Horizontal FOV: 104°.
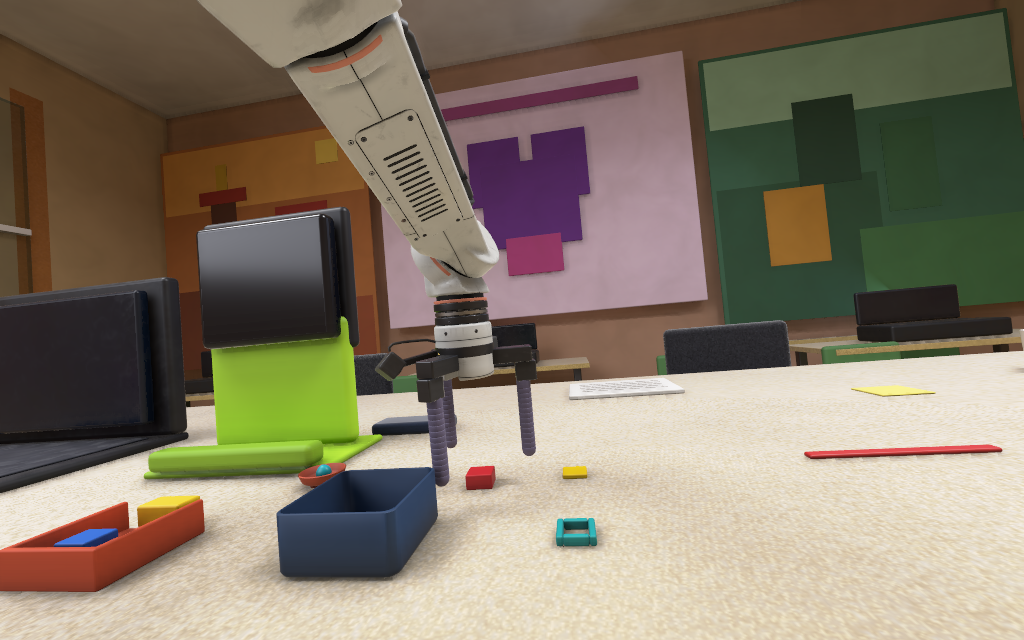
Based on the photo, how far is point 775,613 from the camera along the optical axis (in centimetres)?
24.4

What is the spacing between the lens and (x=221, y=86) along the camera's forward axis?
3.46 m

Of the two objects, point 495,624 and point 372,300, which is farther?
point 372,300

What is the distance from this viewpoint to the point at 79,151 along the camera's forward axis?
312.4 centimetres

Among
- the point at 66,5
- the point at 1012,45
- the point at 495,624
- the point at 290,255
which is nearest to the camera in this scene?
the point at 495,624

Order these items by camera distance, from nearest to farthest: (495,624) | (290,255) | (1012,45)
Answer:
(495,624), (290,255), (1012,45)

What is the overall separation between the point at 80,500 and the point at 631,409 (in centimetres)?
90.7

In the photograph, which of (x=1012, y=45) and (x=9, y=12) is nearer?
(x=9, y=12)

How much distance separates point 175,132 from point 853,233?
581.5cm

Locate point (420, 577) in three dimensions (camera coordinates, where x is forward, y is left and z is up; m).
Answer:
(0.312, 0.071, -0.199)

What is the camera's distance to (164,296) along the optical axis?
0.92 m

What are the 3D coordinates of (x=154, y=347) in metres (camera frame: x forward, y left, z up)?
(0.918, 0.814, -0.063)

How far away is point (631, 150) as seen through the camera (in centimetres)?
308.6

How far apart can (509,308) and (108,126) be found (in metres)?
3.66

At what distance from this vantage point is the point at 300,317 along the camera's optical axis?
2.285 feet

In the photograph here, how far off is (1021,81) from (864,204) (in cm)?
127.3

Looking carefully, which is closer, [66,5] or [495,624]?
[495,624]

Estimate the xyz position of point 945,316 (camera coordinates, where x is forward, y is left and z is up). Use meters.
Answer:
(2.349, -2.525, 0.020)

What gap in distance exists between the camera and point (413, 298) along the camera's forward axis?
3.32 m

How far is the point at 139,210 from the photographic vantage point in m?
3.53

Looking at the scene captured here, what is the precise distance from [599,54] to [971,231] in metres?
2.92

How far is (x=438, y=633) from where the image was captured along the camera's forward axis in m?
0.25

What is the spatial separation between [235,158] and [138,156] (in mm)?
842
